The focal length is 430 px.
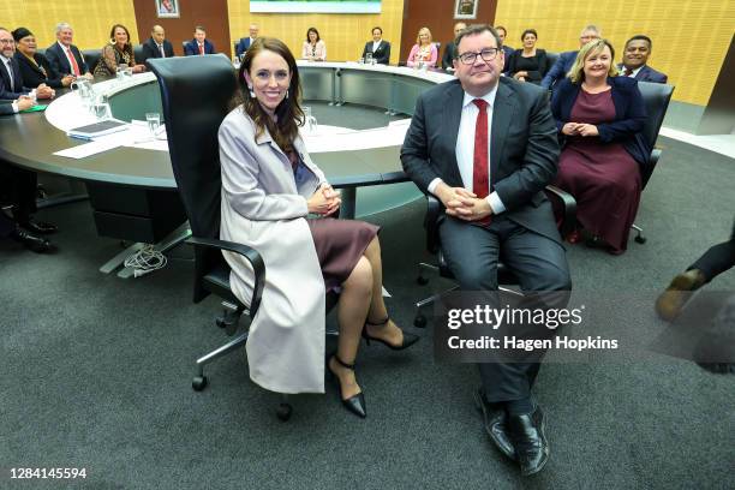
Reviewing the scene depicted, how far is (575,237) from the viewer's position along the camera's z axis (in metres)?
2.93

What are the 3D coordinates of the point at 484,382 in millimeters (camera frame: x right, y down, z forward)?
(403, 474, 1498)

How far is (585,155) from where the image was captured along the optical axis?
2824 mm

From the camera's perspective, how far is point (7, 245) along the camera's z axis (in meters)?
2.64

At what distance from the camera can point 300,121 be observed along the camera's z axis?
5.67 ft

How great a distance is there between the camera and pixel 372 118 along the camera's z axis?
6492mm

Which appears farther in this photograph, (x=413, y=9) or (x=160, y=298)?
(x=413, y=9)

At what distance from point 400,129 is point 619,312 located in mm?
1565

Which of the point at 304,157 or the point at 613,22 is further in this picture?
the point at 613,22

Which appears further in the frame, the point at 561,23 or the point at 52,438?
the point at 561,23

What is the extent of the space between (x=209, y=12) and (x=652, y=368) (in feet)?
33.4

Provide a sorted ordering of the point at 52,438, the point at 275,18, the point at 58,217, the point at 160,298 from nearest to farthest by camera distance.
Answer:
1. the point at 52,438
2. the point at 160,298
3. the point at 58,217
4. the point at 275,18

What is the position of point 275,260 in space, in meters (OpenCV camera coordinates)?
(-0.29, 0.05, 1.39)

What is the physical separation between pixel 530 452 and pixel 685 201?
3.25 metres

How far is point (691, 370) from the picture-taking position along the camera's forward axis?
6.06ft

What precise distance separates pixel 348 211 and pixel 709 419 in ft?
5.61

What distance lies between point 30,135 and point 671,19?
7080 millimetres

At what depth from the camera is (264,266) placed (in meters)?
1.34

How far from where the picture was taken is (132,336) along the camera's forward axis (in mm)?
1934

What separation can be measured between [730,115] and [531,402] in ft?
20.6

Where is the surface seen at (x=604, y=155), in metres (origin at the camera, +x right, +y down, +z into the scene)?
(1.52, -0.57, 2.78)

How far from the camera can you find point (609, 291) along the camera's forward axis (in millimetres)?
2396

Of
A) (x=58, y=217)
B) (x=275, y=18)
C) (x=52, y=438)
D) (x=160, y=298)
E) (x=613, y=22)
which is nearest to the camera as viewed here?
(x=52, y=438)
